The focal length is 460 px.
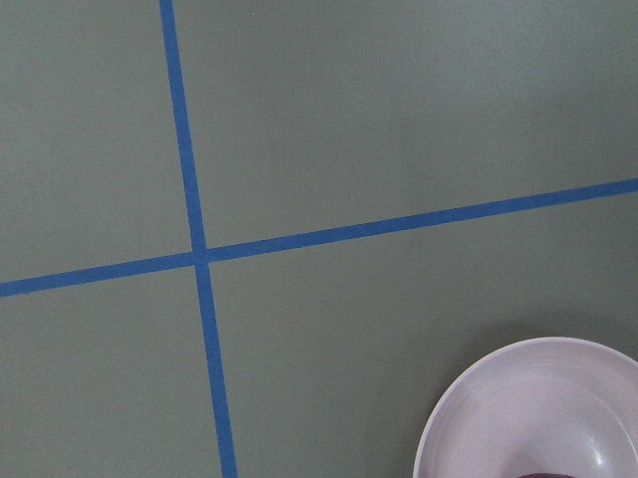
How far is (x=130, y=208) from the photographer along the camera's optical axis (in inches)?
13.63

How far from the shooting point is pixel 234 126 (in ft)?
1.176

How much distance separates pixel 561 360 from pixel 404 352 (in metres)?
0.111

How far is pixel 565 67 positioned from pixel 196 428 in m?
0.400

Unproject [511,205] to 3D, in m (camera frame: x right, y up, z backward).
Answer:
(0.149, 0.027, -0.356)

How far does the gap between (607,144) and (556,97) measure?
5.5 cm

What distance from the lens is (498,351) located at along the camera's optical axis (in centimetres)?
31.3

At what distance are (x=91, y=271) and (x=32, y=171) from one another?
0.090 metres

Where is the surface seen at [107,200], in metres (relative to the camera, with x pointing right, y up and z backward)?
(-0.159, 0.030, -0.347)

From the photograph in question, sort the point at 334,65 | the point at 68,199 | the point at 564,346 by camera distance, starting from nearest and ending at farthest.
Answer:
the point at 564,346, the point at 68,199, the point at 334,65

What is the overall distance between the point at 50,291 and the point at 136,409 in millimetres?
106

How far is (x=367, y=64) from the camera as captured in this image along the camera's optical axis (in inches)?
14.59

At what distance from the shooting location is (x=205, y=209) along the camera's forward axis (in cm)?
34.8

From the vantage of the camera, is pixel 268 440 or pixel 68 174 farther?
pixel 68 174

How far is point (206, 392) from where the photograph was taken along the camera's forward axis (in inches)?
12.92

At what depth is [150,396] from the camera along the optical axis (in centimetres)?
32.6

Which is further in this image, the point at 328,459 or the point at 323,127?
the point at 323,127

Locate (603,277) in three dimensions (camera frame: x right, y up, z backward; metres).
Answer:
(0.216, -0.028, -0.351)

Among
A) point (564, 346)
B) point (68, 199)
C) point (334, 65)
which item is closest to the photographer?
point (564, 346)

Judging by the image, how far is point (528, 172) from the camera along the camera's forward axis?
14.21 inches

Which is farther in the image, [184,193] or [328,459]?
[184,193]

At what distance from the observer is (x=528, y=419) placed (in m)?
0.329

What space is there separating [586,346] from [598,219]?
102 millimetres
